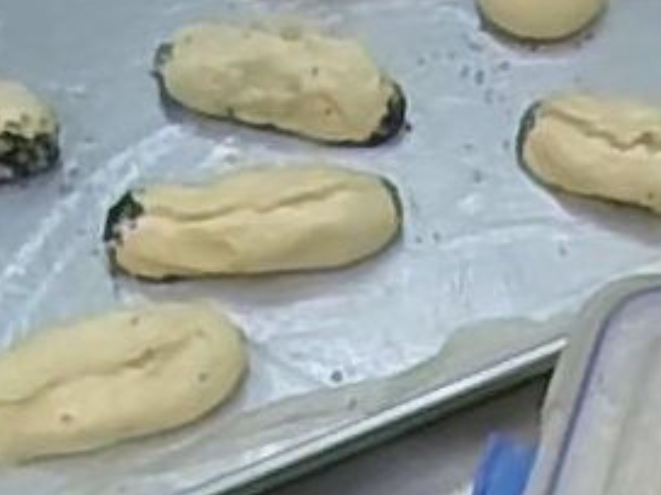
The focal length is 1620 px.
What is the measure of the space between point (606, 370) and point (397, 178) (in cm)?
21.7

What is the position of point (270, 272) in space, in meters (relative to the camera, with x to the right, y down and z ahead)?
(-0.024, 0.011, 0.669)

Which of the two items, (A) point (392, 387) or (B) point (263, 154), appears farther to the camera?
(B) point (263, 154)

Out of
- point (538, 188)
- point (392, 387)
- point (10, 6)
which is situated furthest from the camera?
point (10, 6)

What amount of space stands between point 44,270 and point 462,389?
0.193m

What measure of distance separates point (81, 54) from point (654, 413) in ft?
1.221

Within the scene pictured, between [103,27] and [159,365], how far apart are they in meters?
0.218

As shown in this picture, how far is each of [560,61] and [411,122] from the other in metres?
0.077

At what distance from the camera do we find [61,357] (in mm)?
637

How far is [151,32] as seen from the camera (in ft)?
2.548

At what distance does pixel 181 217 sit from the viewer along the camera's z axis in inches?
26.44

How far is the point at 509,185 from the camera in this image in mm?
706

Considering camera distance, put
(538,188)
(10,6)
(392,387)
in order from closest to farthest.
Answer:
(392,387), (538,188), (10,6)

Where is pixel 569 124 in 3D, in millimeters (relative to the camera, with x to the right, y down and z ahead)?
(102, -52, 689)

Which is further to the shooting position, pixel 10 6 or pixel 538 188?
pixel 10 6

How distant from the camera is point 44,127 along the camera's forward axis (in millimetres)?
720

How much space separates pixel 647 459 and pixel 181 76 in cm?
31.7

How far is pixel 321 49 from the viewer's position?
2.334 feet

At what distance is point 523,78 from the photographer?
744 mm

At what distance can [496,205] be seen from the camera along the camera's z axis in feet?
2.301

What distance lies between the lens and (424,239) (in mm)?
693

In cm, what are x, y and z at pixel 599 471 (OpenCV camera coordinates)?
(8.3, 7.0, 49.7)
